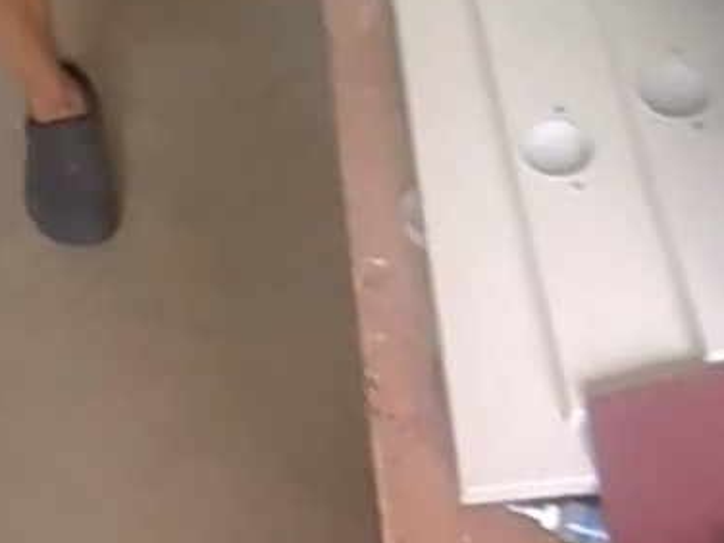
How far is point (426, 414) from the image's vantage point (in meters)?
0.588

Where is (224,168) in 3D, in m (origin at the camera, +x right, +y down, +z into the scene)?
(-0.175, -0.131, 1.572)

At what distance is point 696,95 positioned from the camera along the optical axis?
0.596 metres

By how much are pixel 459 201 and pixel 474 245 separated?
2.8cm

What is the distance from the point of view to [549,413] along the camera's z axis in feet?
1.762

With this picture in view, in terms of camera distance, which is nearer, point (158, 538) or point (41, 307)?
point (158, 538)

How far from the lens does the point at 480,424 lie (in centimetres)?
54.9

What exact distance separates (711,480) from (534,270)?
0.415 feet

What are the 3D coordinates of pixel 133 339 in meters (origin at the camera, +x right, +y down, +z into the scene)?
(-0.284, 0.086, 1.524)

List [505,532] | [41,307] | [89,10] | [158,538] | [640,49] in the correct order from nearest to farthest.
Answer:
[505,532]
[640,49]
[158,538]
[41,307]
[89,10]

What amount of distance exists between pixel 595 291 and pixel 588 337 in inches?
0.98

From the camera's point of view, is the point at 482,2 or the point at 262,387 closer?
the point at 482,2

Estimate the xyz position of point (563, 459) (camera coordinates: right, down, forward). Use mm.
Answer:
(90, 84, 536)

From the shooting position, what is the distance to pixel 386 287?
63.0cm

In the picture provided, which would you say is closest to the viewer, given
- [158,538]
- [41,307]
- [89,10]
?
[158,538]

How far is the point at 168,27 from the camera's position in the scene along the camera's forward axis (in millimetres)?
1679

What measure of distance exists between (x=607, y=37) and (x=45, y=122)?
1.070 meters

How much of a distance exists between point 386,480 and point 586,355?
0.114 meters

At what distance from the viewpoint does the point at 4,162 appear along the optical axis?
1628 millimetres

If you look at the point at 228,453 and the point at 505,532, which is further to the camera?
the point at 228,453

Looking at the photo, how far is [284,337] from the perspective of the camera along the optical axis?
147.0 cm

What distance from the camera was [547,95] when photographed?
624 mm

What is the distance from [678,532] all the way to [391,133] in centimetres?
26.3
